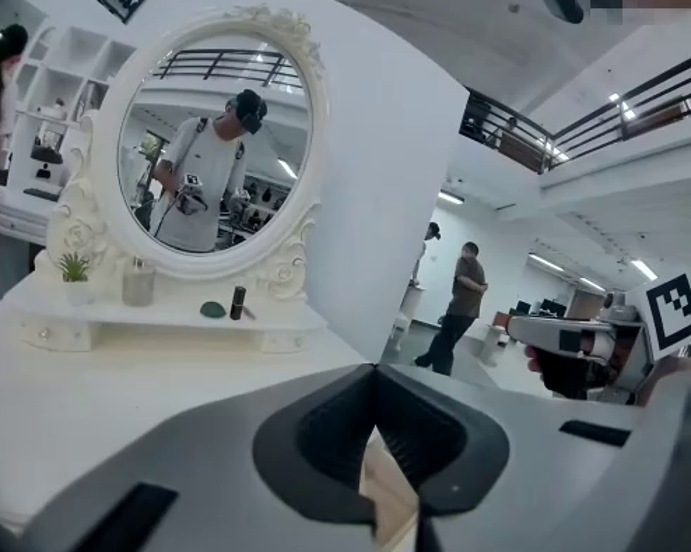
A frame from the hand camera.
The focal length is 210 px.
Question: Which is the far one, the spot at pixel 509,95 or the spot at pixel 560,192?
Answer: The spot at pixel 509,95

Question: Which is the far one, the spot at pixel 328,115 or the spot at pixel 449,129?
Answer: The spot at pixel 449,129

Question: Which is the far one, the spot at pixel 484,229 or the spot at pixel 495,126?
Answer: The spot at pixel 484,229

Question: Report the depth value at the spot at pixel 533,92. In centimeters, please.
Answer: 217 centimeters

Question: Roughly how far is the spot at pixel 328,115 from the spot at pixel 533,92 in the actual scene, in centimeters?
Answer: 494 centimeters

